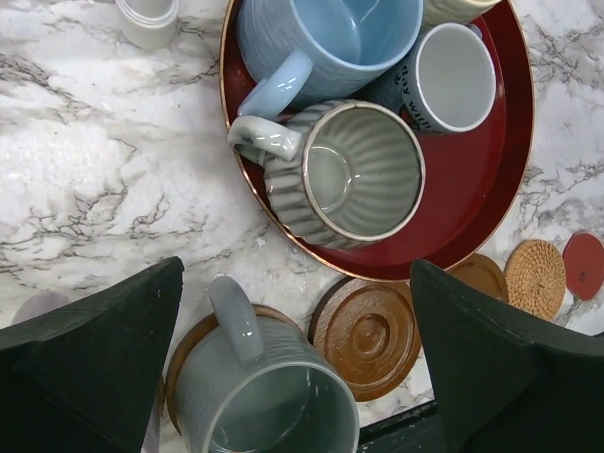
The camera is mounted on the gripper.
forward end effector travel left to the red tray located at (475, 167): 201 millimeters
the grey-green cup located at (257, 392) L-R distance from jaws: 33 millimeters left
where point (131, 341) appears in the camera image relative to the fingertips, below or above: Below
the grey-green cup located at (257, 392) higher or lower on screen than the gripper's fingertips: Lower
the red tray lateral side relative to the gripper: Right
